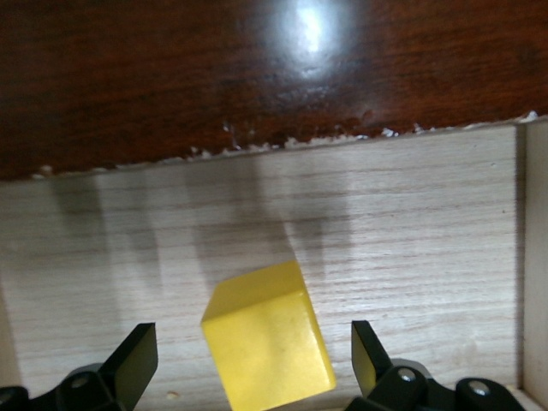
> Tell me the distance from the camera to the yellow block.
0.143 meters
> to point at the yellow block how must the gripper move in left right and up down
right by 0.004 meters, up by 0.011 meters
